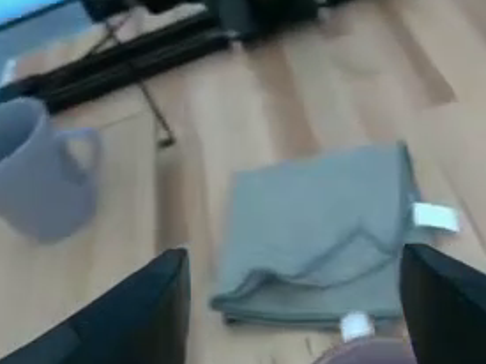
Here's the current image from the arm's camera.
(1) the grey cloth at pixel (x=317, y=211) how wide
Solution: approximately 14.5 cm
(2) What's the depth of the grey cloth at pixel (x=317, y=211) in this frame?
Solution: approximately 45.6 cm
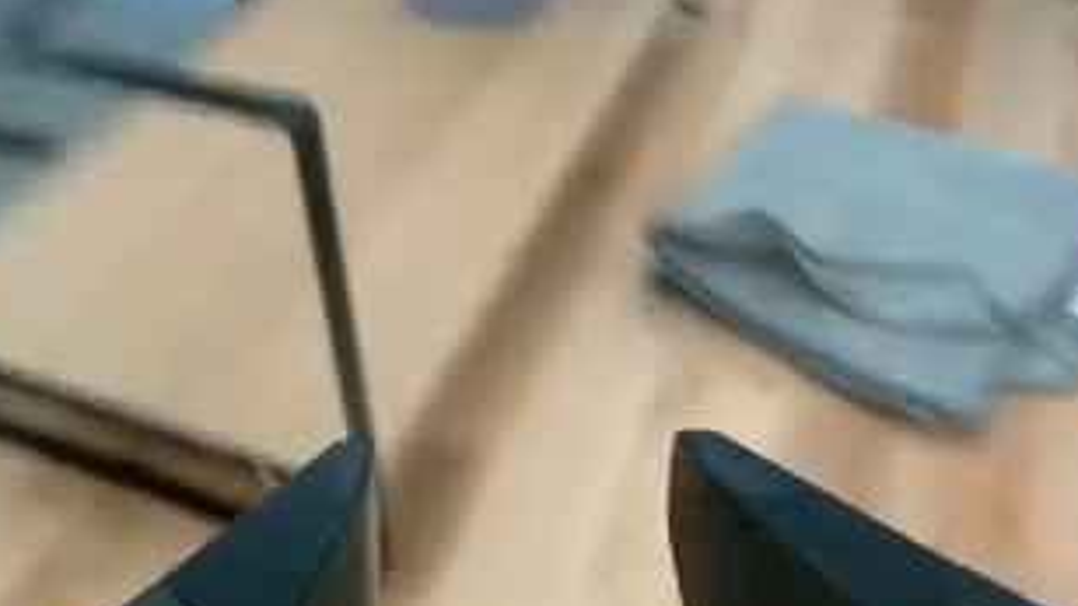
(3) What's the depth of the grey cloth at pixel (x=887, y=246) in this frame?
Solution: approximately 45.1 cm
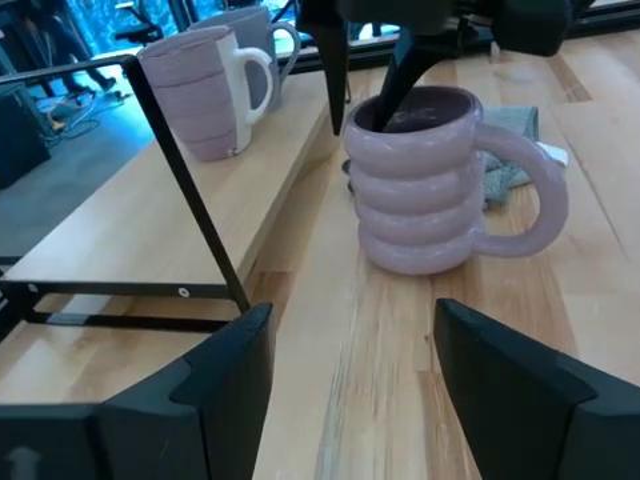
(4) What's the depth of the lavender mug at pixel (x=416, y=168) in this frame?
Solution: approximately 24.3 cm
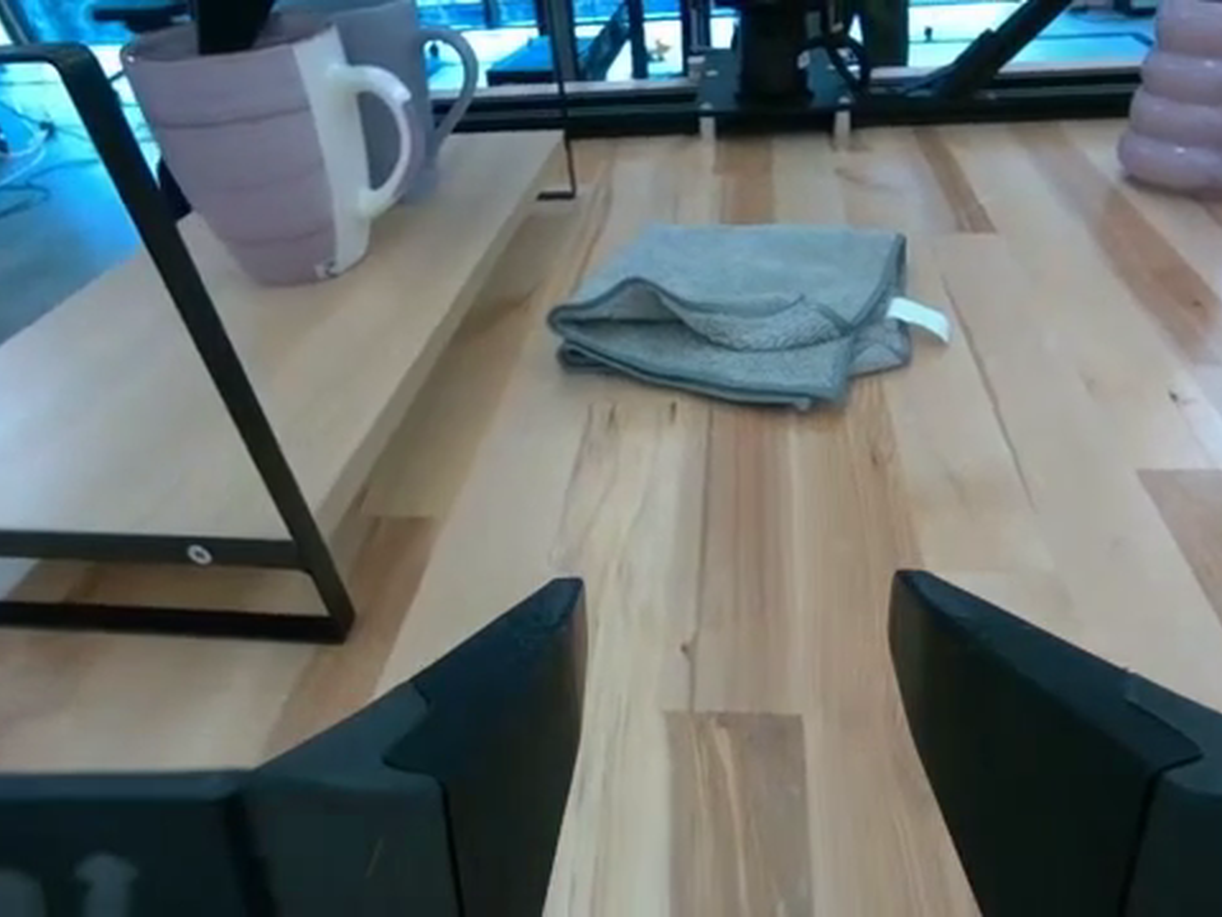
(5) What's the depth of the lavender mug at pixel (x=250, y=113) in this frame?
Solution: approximately 32.8 cm
